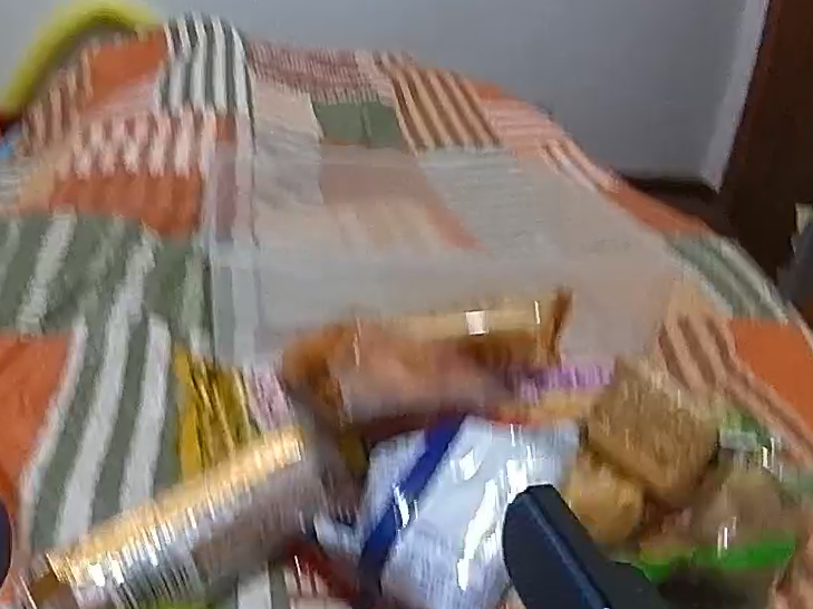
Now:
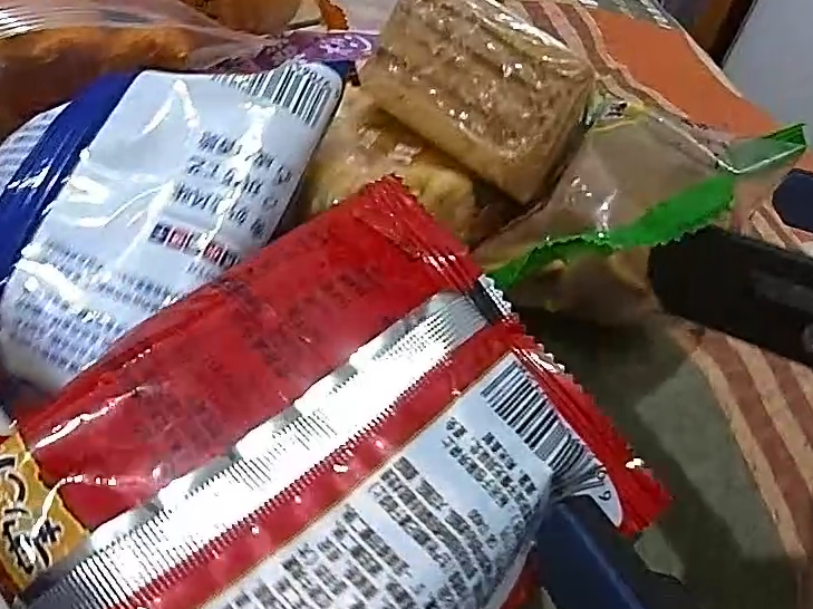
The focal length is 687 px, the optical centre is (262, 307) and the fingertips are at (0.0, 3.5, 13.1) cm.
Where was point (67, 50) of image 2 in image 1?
[418, 400]
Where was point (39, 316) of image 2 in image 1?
[419, 571]
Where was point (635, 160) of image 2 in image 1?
[746, 502]
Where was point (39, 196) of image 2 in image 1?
[410, 495]
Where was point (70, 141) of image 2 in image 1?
[432, 467]
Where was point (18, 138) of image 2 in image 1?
[389, 455]
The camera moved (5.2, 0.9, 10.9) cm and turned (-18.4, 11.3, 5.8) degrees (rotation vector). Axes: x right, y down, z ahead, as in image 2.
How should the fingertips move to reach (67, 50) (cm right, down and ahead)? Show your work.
In image 1: (418, 400)
Lens distortion: too large to triangulate
Depth: about 14.8 cm
Right of the camera: about -4.5 cm
Down from the camera: about -6.0 cm
Offset = (right, down, depth) - fingertips = (-4.5, -6.0, 14.8) - (0.0, 3.5, 13.1) = (-4.5, -9.5, 1.7) cm
Would the fingertips close on that exact spot? no
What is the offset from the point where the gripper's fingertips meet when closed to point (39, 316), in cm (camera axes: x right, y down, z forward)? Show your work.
In image 1: (419, 571)
Lens distortion: too large to triangulate
Depth: about 12.1 cm
Right of the camera: about -4.1 cm
Down from the camera: about 0.2 cm
Offset = (right, down, depth) - fingertips = (-4.1, 0.2, 12.1) - (0.0, 3.5, 13.1) = (-4.1, -3.3, -1.0) cm
Would the fingertips close on that exact spot? no
